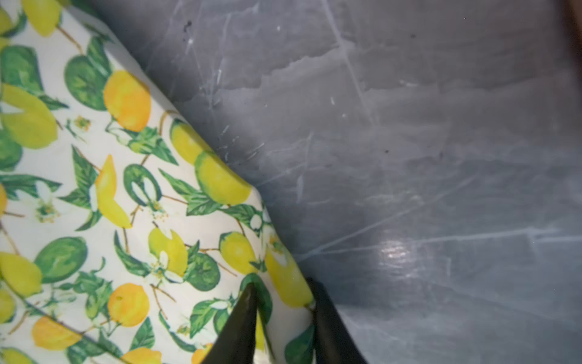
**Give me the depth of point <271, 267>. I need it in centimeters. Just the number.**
8.0

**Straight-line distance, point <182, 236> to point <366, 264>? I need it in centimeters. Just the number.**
8.5

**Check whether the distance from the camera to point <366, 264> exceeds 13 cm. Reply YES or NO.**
NO

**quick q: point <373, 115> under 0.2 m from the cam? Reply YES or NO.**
YES

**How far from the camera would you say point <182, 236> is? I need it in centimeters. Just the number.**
9.6

